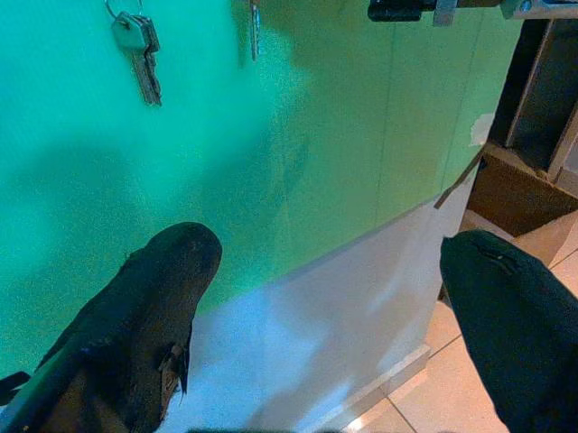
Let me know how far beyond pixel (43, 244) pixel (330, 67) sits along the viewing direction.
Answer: 0.047 m
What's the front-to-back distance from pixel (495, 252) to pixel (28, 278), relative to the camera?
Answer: 0.166 m
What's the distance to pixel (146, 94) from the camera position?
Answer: 0.222 m
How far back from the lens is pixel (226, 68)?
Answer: 0.243 m
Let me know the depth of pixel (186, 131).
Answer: 0.252 m
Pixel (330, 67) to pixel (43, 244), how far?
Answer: 0.240 m
